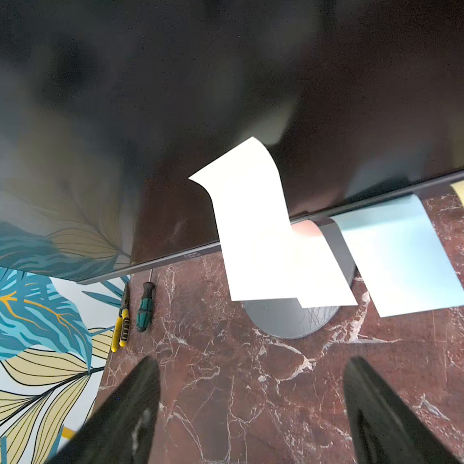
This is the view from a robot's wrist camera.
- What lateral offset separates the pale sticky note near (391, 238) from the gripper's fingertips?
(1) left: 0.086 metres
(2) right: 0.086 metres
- 2
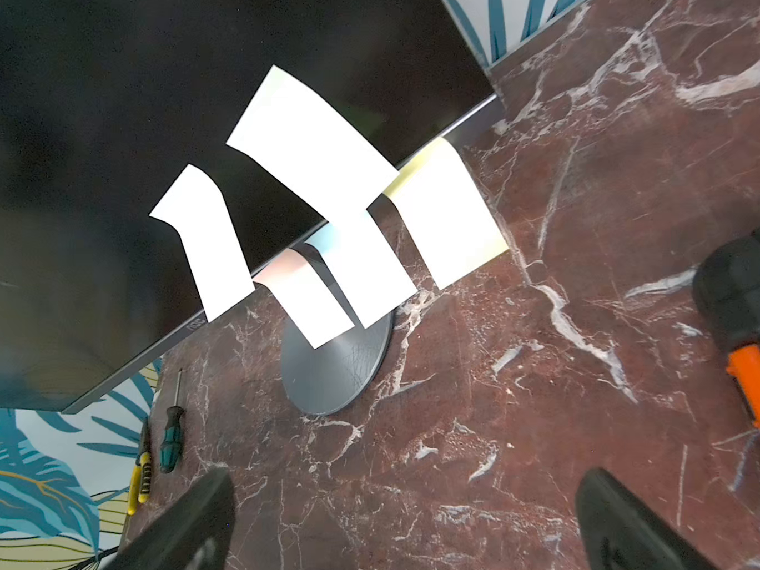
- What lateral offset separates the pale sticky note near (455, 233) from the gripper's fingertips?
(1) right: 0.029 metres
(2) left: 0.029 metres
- 1
